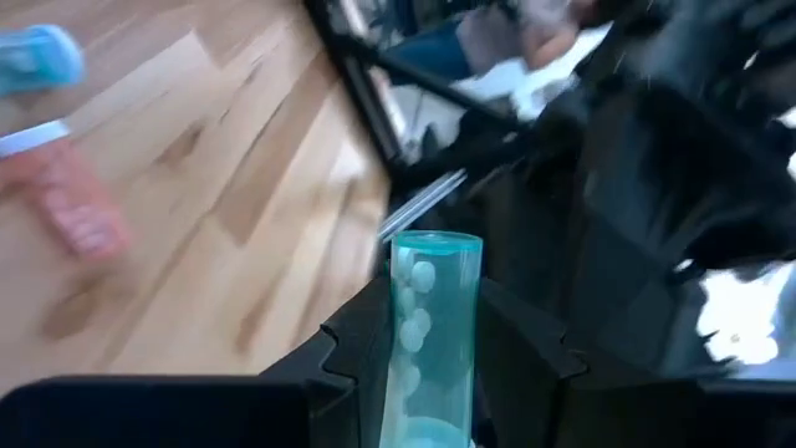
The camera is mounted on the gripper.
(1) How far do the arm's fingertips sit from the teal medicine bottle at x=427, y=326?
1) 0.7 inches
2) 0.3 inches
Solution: 1
